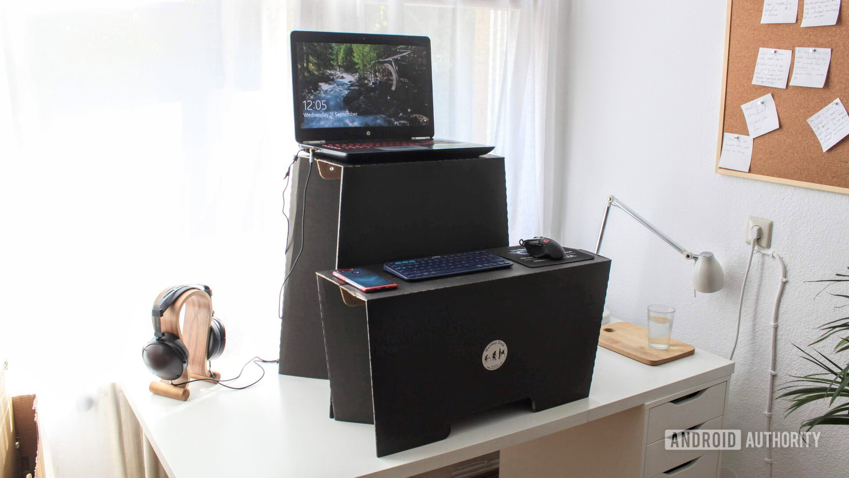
Compared to 0.87 meters, is the desk lamp located at [702, 260] wider? -> No.
Compared to 0.1 meters, is the laptop located at [368, 98] wider? -> Yes.
In three-dimensional space, how far apart are the laptop located at [368, 98] and the white power cable located at [742, 290]? (in metres) Digits only. -> 1.1
